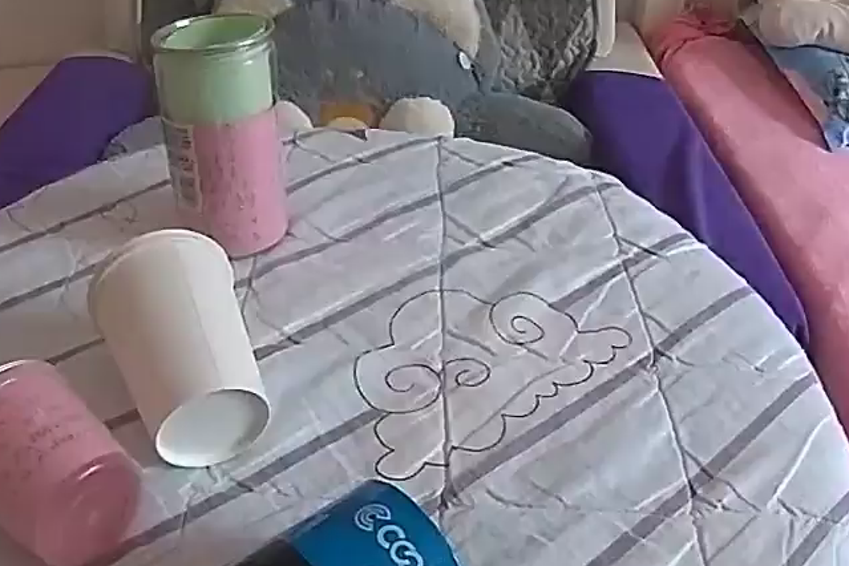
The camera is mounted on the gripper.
Question: Is the white paper cup at (x=165, y=310) narrow enough to be grasped by fingers that can open only to 3 centimetres? Reply YES or NO.
Answer: NO.

Question: To be horizontally centred in the wrist-camera photo, does the white paper cup at (x=165, y=310) need to move right or left?
Answer: right

Question: Against the pink cup at (x=40, y=467), is the white paper cup at (x=165, y=310) down or up in the picture?
Answer: up

